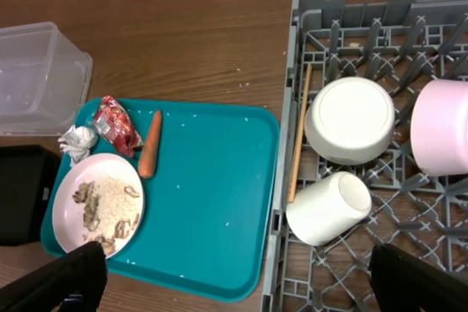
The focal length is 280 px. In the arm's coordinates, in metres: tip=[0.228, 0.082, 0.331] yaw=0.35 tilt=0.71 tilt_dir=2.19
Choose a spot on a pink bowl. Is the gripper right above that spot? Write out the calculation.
Pink bowl: pixel (458, 115)
Where the gripper would land: (289, 235)
Error right in the image ~ 0.184 m
Error up in the image ~ 0.125 m
Image right, in the arm's axes = (cos(yaw), sin(yaw)) = (cos(0.35), sin(0.35)) = (0.939, 0.343)
Image up, in the arm's axes = (-sin(yaw), cos(yaw)) = (-0.343, 0.939)
Move = error right * image right + error up * image up = 0.184 * (0.939, 0.343) + 0.125 * (-0.343, 0.939) = (0.130, 0.180) m
Goal = tip + move = (0.228, 0.082) + (0.130, 0.180) = (0.358, 0.262) m
Distance to move = sqrt(0.130**2 + 0.180**2) = 0.222 m
Lined up (within 0.02 m)? 0.222 >= 0.02, so no
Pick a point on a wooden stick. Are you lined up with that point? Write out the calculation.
Wooden stick: pixel (308, 68)
Where the gripper would land: (289, 235)
Error right in the image ~ 0.039 m
Error up in the image ~ 0.262 m
Image right, in the arm's axes = (cos(yaw), sin(yaw)) = (cos(0.35), sin(0.35)) = (0.939, 0.343)
Image up, in the arm's axes = (-sin(yaw), cos(yaw)) = (-0.343, 0.939)
Move = error right * image right + error up * image up = 0.039 * (0.939, 0.343) + 0.262 * (-0.343, 0.939) = (-0.053, 0.259) m
Goal = tip + move = (0.228, 0.082) + (-0.053, 0.259) = (0.175, 0.341) m
Distance to move = sqrt((-0.053)**2 + 0.259**2) = 0.264 m
Lined up (within 0.02 m)? 0.264 >= 0.02, so no
